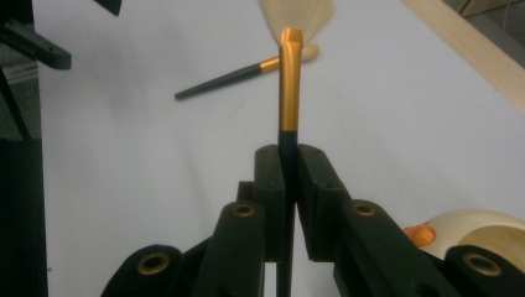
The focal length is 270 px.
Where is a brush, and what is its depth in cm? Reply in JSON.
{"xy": [254, 71], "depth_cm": 31.4}
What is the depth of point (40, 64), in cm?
31.8
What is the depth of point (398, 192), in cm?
25.8
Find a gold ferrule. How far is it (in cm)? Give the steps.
Pixel: (290, 48)
Edge pixels: (290, 130), (291, 29)
Size in the image = sqrt((291 - 290)**2 + (130 - 29)**2) = 101 px
Actual size ~ 3.4 cm
Depth = focal length * actual size / size in the image = 270 * 3.4 / 101 = 9.1 cm
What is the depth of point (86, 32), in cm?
34.5
